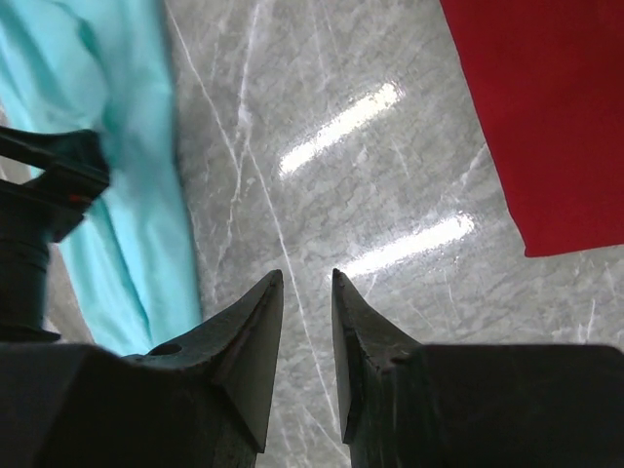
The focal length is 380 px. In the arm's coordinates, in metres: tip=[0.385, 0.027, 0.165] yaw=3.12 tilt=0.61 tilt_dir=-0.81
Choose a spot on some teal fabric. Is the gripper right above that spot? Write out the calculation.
Teal fabric: pixel (85, 62)
Where the gripper would land: (410, 173)
Gap right in the picture ≈ -0.309 m
Gap up in the picture ≈ 0.070 m
Picture right, in the arm's axes = (cos(yaw), sin(yaw)) = (cos(3.12), sin(3.12)) = (-1.000, 0.022)
Picture up, in the arm's axes = (-sin(yaw), cos(yaw)) = (-0.022, -1.000)
Move = gap right × picture right + gap up × picture up = -0.309 × (-1.000, 0.022) + 0.070 × (-0.022, -1.000) = (0.307, -0.077) m
Goal = tip + move = (0.385, 0.027) + (0.307, -0.077) = (0.692, -0.050) m
Distance to move = √(0.307² + (-0.077)²) = 0.317 m
Lined up (within 0.02 m)? 0.317 ≥ 0.02, so no
